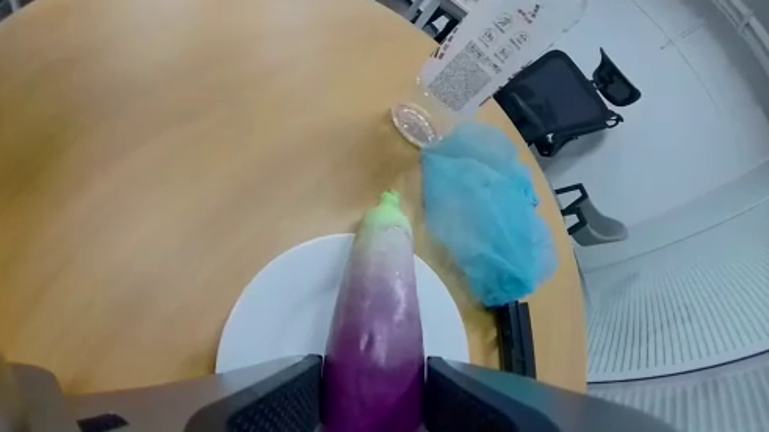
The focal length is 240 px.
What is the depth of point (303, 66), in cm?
19.7
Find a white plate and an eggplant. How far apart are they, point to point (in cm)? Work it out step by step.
White plate: pixel (268, 302), depth ≈ 11.3 cm
Eggplant: pixel (375, 362), depth ≈ 8.3 cm
Difference across the image ≈ 5.7 cm
Depth difference = 11.3 - 8.3 = 3.0 cm
Straight-line distance = √(difference across the image² + depth difference²) = √(5.7² + 3.0²) = 6.4 cm
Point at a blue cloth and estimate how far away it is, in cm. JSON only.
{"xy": [489, 215], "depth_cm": 17.4}
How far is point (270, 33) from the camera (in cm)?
19.2
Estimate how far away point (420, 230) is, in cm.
19.5
